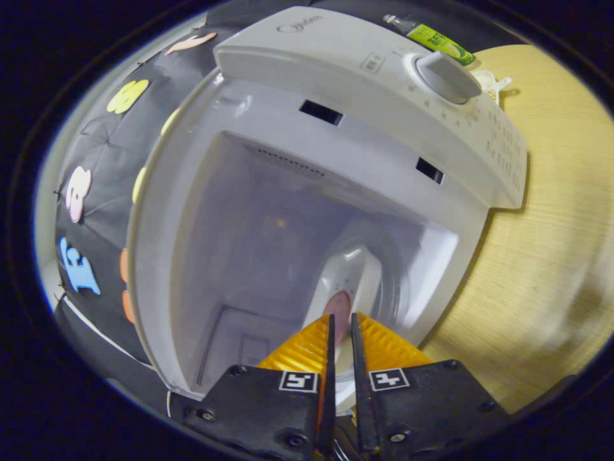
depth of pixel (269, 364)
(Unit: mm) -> 71 mm.
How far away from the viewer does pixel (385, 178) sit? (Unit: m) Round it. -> 0.11 m.
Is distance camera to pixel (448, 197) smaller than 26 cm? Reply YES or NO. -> YES.
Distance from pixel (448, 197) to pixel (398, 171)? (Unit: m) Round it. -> 0.05 m.
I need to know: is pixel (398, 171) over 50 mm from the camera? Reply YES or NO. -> YES.
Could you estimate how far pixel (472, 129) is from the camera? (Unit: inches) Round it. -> 3 in.
